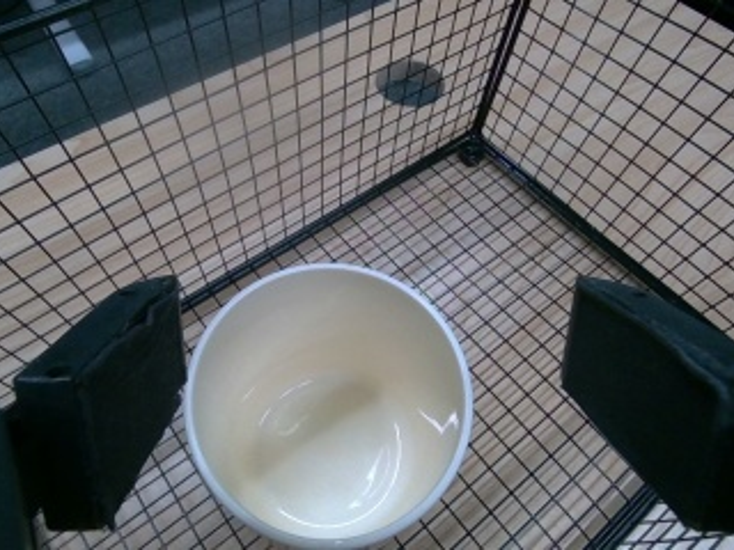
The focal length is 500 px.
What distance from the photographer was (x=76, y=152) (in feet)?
1.00

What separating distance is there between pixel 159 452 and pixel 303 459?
6.5 cm

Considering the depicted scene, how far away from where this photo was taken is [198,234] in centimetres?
27.6

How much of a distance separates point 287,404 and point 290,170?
0.486ft

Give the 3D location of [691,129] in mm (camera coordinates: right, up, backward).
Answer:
(220, 99, -356)

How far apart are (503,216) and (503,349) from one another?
0.09 metres

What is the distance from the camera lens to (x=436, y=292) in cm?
27.4

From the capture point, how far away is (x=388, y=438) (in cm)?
22.1

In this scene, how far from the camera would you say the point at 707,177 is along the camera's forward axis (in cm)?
33.5

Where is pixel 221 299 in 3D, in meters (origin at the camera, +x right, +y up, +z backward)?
(-0.077, -0.013, -0.257)

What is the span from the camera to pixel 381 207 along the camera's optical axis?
0.30 meters

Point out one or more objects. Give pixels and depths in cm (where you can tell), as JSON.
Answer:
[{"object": "black wire basket", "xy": [526, 147]}, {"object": "white empty cup", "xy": [331, 402], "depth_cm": 22.9}, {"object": "round dark grommet", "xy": [409, 81]}]

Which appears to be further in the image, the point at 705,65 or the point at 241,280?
the point at 705,65

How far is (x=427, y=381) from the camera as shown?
18.0 cm

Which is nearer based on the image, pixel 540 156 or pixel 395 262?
pixel 395 262

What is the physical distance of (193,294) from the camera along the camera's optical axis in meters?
0.25

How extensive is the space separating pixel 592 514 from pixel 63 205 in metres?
0.32

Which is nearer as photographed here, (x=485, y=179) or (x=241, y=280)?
(x=241, y=280)
